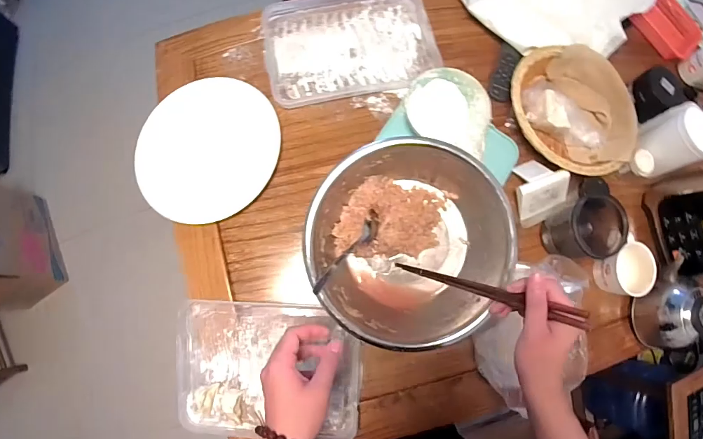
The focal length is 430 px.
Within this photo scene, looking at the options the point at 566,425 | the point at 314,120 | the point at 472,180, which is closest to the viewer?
the point at 566,425

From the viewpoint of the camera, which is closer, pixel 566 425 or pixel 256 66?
pixel 566 425

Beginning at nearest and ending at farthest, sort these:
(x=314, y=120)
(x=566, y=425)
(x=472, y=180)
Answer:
(x=566, y=425), (x=472, y=180), (x=314, y=120)

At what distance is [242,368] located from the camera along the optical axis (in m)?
0.623

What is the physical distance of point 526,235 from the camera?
671mm

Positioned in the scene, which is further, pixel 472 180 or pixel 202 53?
pixel 202 53

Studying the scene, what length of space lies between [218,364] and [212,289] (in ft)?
0.388

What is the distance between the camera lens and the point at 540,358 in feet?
1.239

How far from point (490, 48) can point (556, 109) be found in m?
0.178

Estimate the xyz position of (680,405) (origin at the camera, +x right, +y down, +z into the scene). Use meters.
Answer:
(0.775, 0.411, 0.721)

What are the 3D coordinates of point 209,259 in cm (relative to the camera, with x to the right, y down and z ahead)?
(-22.4, 5.9, 65.2)

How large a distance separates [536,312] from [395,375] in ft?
1.017

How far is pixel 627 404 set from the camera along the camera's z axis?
1.087 meters

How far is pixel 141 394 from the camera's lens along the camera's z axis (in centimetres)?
136.8

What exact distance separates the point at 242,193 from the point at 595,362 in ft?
2.130

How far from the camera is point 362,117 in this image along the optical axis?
69.1 centimetres

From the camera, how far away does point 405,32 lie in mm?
722

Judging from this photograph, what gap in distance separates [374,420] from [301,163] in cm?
41.9

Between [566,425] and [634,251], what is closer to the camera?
[566,425]

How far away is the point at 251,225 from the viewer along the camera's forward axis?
663 millimetres

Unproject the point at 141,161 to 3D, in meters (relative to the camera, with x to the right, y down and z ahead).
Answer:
(-0.342, -0.103, 0.643)

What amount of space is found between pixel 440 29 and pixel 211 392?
0.748m

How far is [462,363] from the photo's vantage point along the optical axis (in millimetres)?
654
